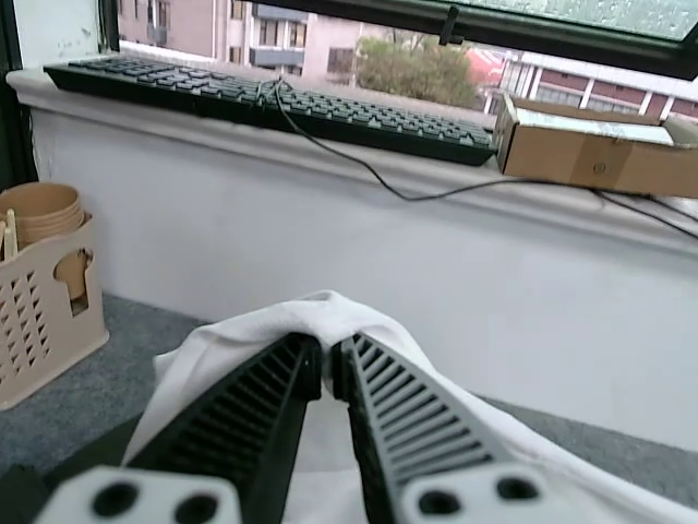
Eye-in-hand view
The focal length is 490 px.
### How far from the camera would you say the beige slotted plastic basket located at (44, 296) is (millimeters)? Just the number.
462

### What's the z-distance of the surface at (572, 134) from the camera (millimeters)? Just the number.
397

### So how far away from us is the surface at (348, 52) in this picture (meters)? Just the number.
0.741

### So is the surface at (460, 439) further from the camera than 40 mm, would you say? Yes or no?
yes

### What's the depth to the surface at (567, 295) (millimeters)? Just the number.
497

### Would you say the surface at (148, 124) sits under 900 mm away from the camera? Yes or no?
yes

